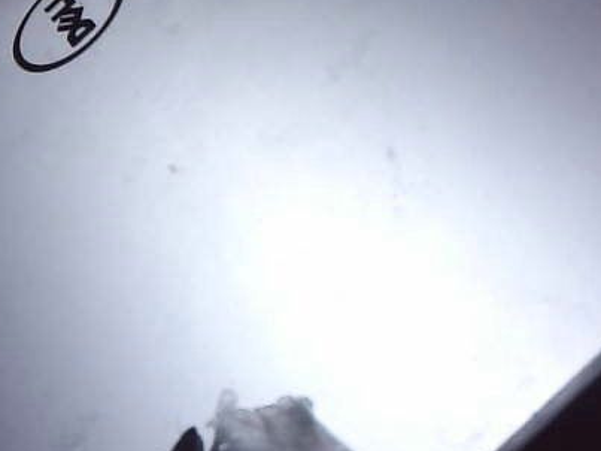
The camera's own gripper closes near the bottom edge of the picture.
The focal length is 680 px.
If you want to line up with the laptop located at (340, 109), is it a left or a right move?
Right

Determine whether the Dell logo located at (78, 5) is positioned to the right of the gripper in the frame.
No

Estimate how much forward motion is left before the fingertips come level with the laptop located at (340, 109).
2.9 inches

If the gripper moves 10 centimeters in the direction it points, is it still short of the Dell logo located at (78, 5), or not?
Yes

